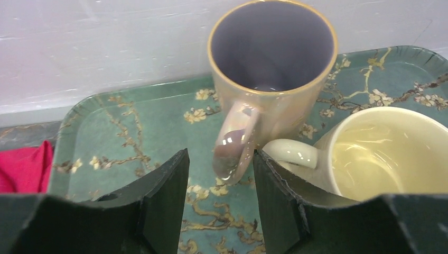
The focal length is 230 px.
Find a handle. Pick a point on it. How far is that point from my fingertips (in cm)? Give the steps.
Where the fingertips would meet: at (220, 153), depth ≈ 15.0 cm
Handle: at (290, 151), depth ≈ 16.3 cm
Ahead = object depth - fingertip depth = 16.3 - 15.0 = 1.3 cm
Right of the fingertips ≈ 5.0 cm
Down from the fingertips ≈ 0.0 cm
Straight-line distance = √(ahead² + right² + down²) = √(1.3² + 5.0² + 0.0²) = 5.2 cm
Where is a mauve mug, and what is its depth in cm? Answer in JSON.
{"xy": [272, 44], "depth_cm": 20.4}
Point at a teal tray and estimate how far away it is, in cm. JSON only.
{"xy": [128, 127], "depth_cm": 27.0}
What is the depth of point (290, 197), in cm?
7.2
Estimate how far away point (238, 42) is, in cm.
19.5
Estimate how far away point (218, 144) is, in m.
0.149
